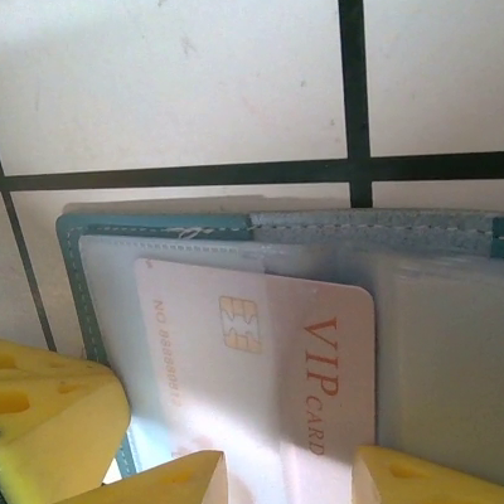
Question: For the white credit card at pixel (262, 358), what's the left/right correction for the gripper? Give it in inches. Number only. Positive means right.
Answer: -0.2

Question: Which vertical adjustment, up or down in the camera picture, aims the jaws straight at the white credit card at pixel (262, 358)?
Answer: up

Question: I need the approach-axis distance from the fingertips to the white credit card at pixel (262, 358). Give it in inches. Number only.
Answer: 0.6

